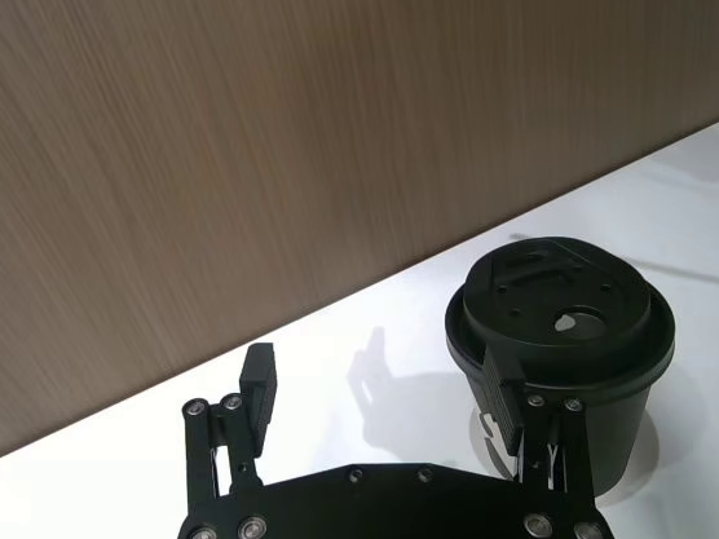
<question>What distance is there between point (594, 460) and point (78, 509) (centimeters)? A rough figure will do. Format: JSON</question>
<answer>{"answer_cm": 28}</answer>
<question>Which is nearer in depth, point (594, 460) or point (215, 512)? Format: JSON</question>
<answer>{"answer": "point (215, 512)"}</answer>
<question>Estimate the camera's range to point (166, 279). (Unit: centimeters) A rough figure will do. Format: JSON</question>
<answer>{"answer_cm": 35}</answer>
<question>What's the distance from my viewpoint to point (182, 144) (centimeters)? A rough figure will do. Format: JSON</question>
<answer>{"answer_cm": 32}</answer>
